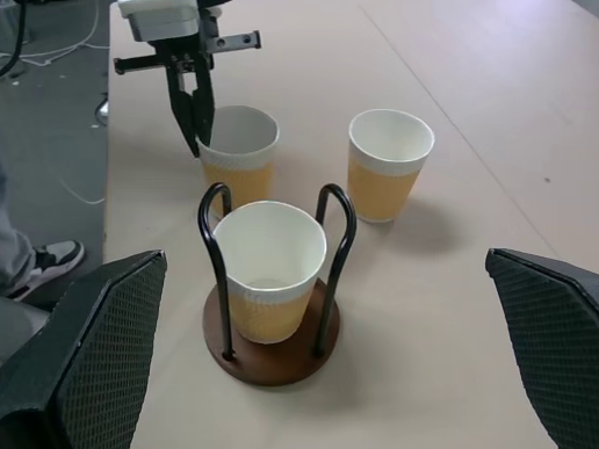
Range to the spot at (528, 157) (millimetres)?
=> 526
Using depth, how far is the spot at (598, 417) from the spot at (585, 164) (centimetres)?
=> 54.3
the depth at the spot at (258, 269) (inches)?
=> 13.5
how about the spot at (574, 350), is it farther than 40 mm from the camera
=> yes
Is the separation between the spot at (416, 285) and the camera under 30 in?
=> yes
